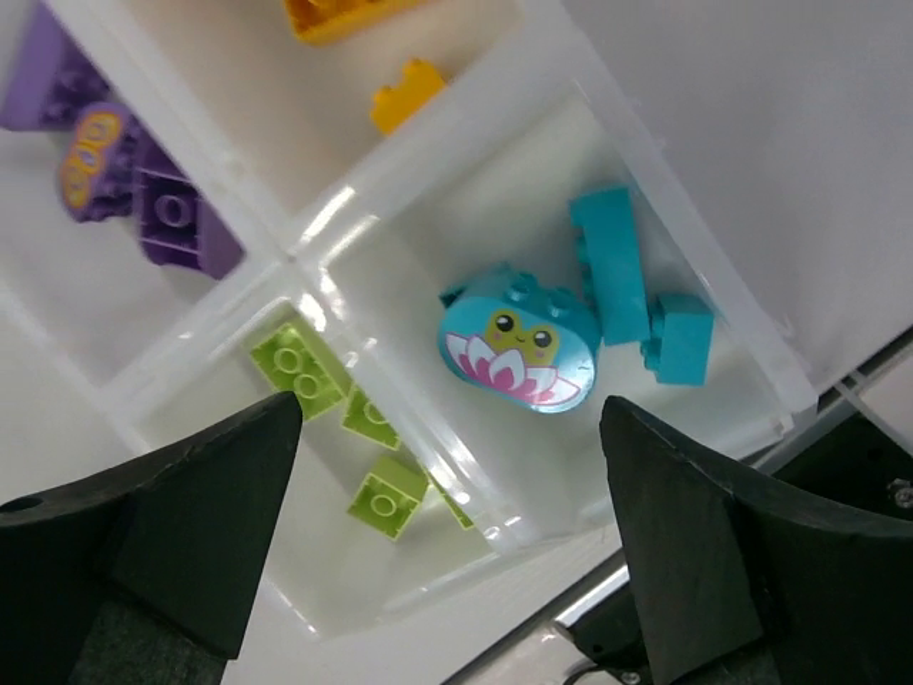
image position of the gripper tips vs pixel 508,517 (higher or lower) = higher
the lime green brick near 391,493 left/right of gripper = left
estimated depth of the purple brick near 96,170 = 24.6 cm
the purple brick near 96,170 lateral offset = left: 16.1 cm
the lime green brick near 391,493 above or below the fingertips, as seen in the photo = below
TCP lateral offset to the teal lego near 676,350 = right: 9.0 cm
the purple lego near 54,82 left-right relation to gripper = left
